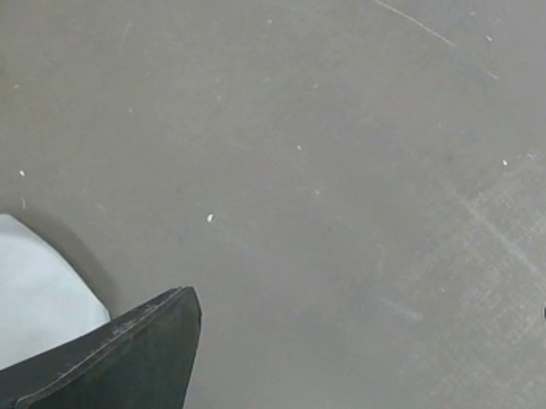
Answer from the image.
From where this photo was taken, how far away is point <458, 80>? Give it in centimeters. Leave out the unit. 34.9
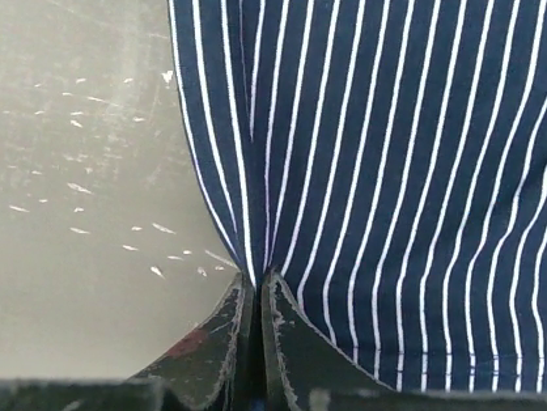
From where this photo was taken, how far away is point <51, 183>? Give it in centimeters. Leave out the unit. 14.6
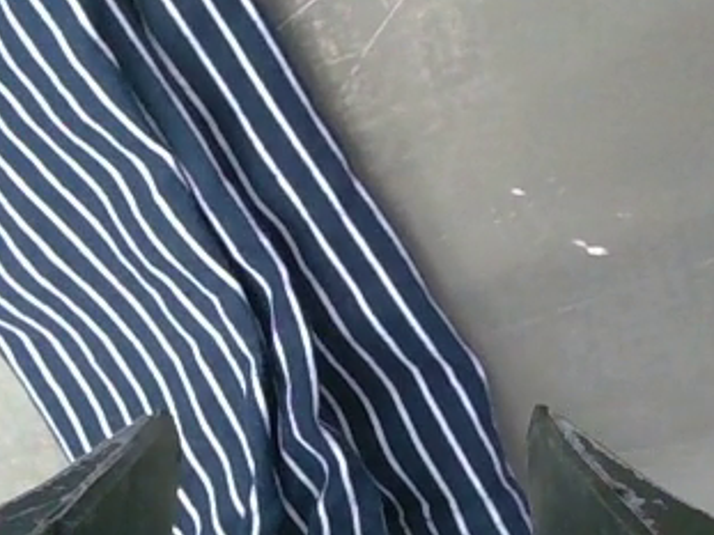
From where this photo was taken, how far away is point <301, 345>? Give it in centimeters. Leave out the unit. 18.5
